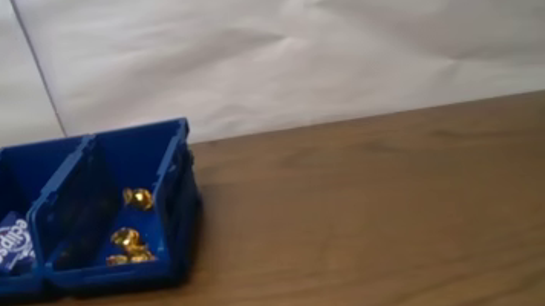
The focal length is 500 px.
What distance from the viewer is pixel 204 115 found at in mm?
615

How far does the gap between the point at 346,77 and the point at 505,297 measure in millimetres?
335

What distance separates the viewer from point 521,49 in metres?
0.59

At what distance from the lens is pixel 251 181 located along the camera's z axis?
51.5 cm

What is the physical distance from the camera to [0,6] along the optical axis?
571 mm

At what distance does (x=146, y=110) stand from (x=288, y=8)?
0.679 ft

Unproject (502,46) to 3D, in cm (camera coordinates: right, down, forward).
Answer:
(25.8, -11.8, 58.6)

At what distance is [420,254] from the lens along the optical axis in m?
0.37

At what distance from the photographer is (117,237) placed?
0.43 m

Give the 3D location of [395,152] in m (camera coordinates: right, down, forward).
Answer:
(0.126, 0.000, 0.523)

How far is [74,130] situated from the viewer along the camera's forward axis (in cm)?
62.5

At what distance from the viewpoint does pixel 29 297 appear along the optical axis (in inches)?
14.90

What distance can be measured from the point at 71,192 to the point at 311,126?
0.31m

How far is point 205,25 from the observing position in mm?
572

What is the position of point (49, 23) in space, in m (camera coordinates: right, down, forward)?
(-0.253, -0.146, 0.571)

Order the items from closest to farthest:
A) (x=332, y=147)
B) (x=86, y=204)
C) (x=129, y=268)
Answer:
1. (x=129, y=268)
2. (x=86, y=204)
3. (x=332, y=147)

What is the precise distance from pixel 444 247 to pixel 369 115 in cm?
26.8

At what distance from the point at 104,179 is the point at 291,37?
0.856 feet

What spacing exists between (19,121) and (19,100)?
0.03 m

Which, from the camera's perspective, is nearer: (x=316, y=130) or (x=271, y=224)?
(x=271, y=224)

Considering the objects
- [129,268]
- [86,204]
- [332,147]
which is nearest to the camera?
[129,268]

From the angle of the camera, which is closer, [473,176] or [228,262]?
[228,262]
